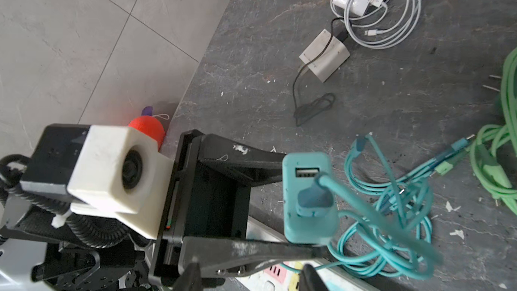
Q: When painting this scene from back to front, would the white adapter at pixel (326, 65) be painted before the teal USB charger plug?
A: yes
Q: With scissors working up from the picture's bottom, which of the teal USB charger plug or the white adapter do they reach first?
A: the teal USB charger plug
Q: Judging sizes from this photo as if everything were the same distance away, would you overestimate or underestimate the size of the white adapter relative to the teal USB charger plug?
A: underestimate
Q: Turn the image upside down: which of the white adapter or the teal USB charger plug would now appear higher?
A: the teal USB charger plug
